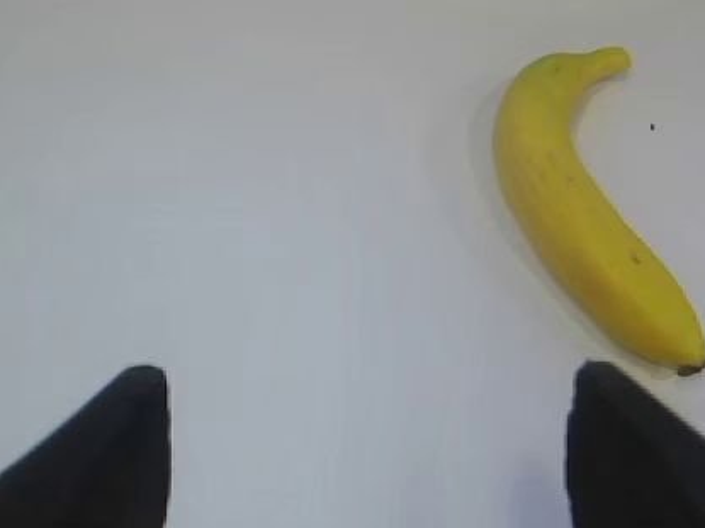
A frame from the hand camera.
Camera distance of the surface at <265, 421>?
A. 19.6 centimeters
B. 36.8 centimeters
B
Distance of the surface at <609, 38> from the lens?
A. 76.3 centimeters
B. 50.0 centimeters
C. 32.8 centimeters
B
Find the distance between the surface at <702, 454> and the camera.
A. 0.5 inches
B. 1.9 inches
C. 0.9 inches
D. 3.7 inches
D
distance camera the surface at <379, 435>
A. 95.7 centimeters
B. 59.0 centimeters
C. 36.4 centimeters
C
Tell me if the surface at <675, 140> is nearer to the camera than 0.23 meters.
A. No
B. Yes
A
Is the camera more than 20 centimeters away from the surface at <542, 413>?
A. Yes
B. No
A
